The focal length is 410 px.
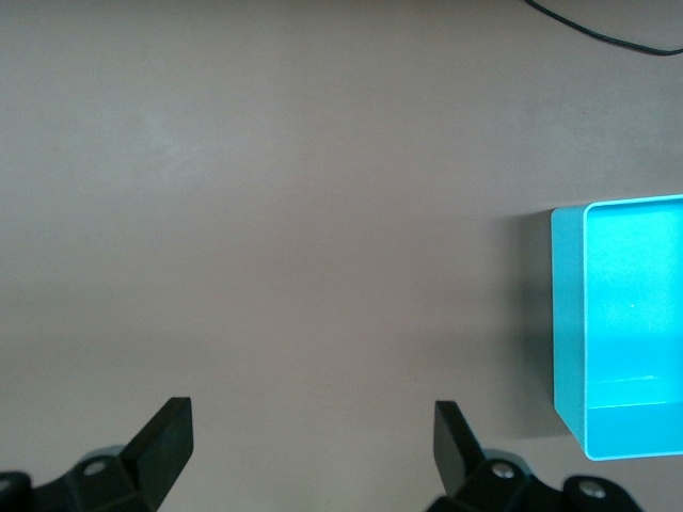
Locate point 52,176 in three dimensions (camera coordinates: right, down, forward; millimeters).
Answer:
(-401, -112, 563)

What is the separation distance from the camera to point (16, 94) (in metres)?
0.549

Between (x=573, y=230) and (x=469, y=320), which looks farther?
(x=469, y=320)

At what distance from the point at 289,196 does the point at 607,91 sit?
1.456ft

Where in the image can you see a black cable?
(596, 35)

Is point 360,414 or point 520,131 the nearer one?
point 520,131

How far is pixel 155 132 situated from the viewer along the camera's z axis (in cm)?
55.3

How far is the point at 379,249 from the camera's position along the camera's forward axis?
0.572 meters

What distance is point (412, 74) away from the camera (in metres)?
0.539

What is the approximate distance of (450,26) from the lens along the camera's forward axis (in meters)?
0.530

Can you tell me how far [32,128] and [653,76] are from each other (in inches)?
32.67

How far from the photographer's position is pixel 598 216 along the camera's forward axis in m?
0.559

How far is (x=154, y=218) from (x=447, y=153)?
41.1 cm

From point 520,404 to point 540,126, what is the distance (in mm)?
395

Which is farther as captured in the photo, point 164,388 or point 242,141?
point 164,388

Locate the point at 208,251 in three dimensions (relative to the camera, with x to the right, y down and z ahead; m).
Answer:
(-0.189, -0.009, 0.575)

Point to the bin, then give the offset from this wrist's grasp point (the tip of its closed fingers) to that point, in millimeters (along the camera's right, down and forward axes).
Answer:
(570, 319), offset (301, 20, 363)

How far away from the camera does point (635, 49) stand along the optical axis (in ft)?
1.744

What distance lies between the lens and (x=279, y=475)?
0.621 metres
